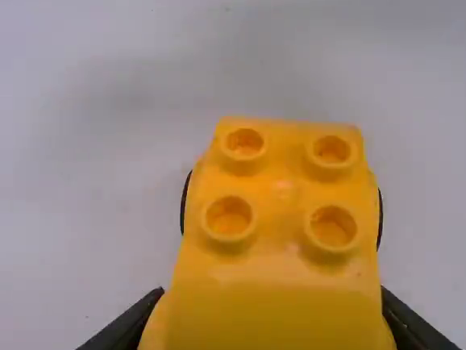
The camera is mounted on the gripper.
Q1. what's the in-plane offset to the yellow taxi @ (x=282, y=268) from the tool tip's line
a: right by 3 mm, then down by 35 mm
b: right by 3 mm, then up by 35 mm
A1. b

